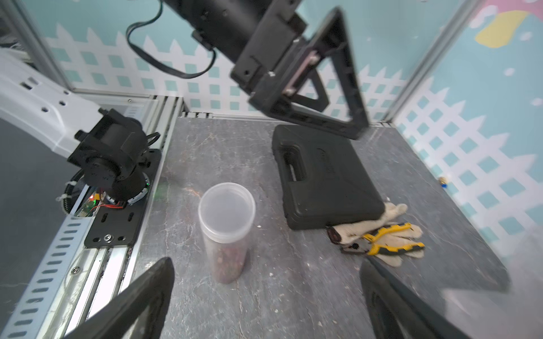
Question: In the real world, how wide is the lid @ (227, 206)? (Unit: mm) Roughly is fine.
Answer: 54 mm.

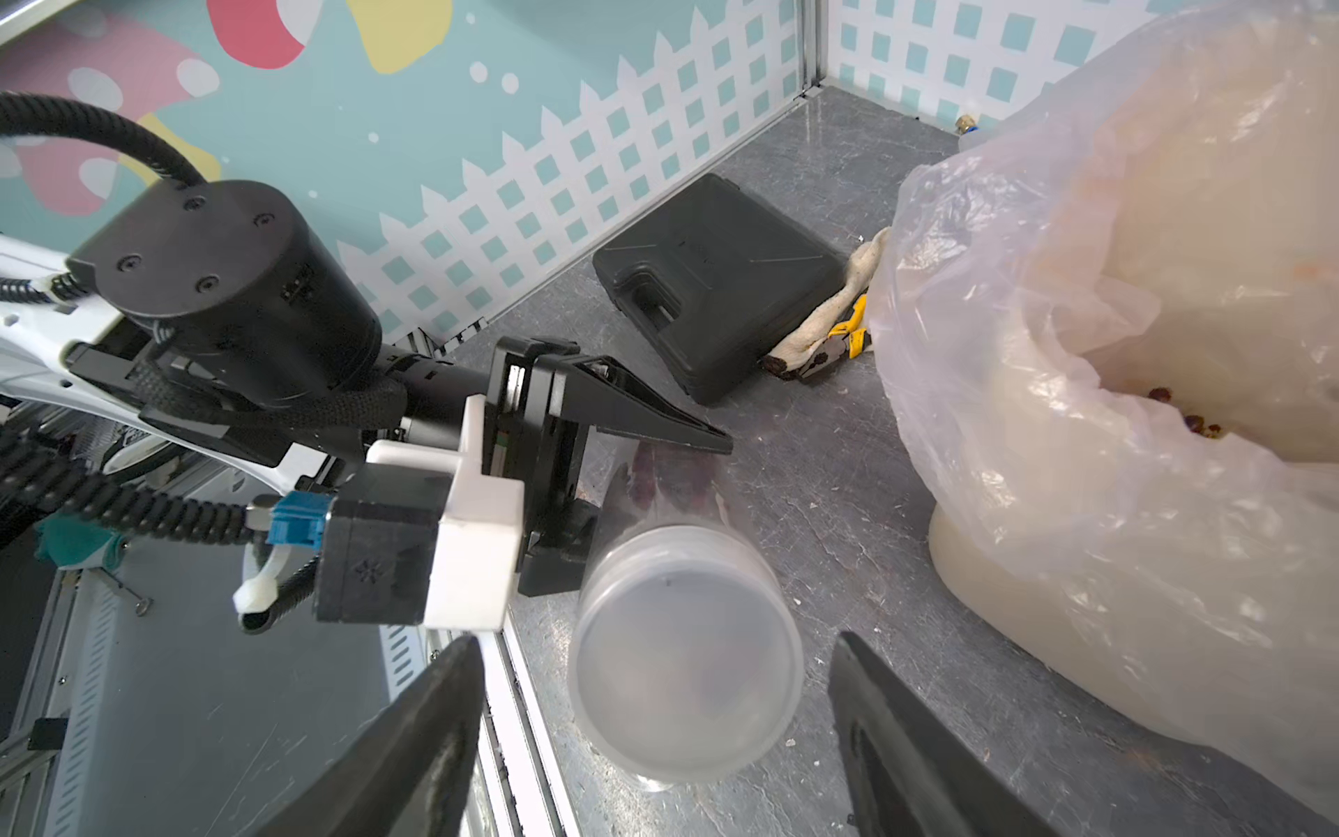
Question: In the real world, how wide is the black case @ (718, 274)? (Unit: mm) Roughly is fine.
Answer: 191 mm.

